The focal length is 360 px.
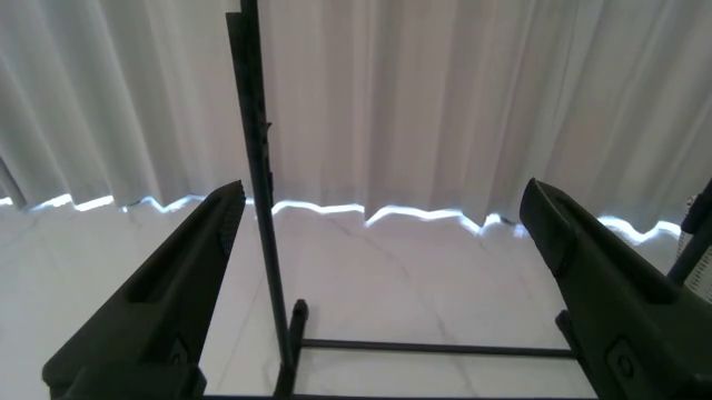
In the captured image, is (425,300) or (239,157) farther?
(239,157)

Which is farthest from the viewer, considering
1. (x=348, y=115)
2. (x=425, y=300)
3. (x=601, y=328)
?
(x=348, y=115)

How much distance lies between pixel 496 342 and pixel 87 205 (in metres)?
1.56

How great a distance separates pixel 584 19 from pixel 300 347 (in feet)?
3.96

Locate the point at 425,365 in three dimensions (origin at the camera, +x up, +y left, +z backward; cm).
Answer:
(-39.8, -16.9, -86.6)

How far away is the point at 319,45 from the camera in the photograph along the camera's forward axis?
1.13 meters

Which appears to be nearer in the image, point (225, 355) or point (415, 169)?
point (225, 355)

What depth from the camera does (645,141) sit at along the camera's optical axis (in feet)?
4.03

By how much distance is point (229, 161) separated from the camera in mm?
1358

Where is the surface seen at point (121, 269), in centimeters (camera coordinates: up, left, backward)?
(-21.7, 74.5, -112.6)

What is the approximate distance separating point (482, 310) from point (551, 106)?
68.5 centimetres

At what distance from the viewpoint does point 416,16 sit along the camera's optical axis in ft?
3.52

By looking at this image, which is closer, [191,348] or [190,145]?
[191,348]

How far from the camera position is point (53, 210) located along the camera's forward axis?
1376mm

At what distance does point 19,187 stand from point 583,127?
6.830 feet

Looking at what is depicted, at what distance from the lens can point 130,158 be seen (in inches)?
53.15

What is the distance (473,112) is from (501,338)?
0.72 m

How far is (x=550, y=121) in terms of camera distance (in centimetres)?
116.1

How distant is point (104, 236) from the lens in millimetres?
1261

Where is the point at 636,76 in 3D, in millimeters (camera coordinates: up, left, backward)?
(392, -876, -1106)

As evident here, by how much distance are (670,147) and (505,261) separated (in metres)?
0.69

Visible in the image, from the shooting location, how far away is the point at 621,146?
1.23m

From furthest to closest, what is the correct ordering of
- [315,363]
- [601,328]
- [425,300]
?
[425,300], [315,363], [601,328]
